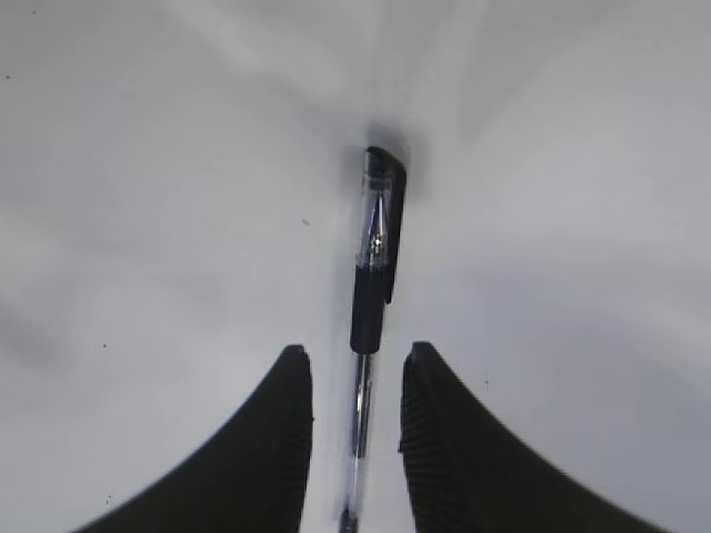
Prompt: Please determine how far apart the point at <667, 73> and the point at <509, 46> are. Report lengths in mm.
Response: about 45 mm

Prompt: Which is the more faraway one, the point at <177, 282> or the point at <667, 73>?
Response: the point at <177, 282>

Prompt: Report the depth value at the point at <171, 454>. Report lengths in mm.
Response: about 212 mm

Prompt: The point at <59, 362> further away than the point at <509, 46>?
Response: yep

